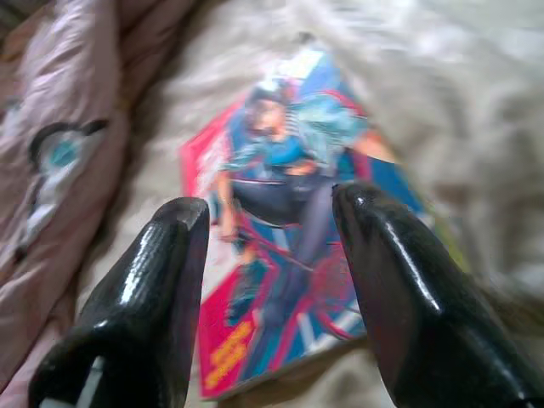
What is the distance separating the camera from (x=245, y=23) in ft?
1.25

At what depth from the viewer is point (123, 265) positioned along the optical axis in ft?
0.21

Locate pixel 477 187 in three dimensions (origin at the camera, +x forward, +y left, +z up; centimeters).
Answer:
(14.9, -9.2, 0.6)

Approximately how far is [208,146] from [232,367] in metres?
0.18

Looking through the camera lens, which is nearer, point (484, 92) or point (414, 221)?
point (414, 221)

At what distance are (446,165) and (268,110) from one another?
5.70 inches

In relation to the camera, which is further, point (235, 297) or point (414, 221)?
point (235, 297)

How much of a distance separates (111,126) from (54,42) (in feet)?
0.43

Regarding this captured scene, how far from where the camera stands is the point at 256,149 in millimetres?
245

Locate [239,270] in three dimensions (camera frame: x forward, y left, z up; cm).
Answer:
(20.1, 1.8, -4.2)

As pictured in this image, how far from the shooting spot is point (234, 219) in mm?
222

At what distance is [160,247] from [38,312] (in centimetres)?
28.1

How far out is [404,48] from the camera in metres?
0.22

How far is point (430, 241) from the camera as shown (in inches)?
2.54

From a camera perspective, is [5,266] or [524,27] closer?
[524,27]

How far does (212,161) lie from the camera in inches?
10.76

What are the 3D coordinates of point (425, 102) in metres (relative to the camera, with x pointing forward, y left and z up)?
(0.189, -0.087, 0.055)

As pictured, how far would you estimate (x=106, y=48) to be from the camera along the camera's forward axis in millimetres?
358

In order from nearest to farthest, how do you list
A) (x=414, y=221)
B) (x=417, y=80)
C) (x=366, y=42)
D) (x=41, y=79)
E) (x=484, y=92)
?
(x=414, y=221)
(x=484, y=92)
(x=417, y=80)
(x=366, y=42)
(x=41, y=79)

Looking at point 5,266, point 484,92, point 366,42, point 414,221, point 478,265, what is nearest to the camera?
point 414,221

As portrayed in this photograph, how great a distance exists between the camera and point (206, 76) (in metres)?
0.37

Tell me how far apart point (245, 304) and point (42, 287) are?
0.653 feet

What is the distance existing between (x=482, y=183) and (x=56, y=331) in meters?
0.32
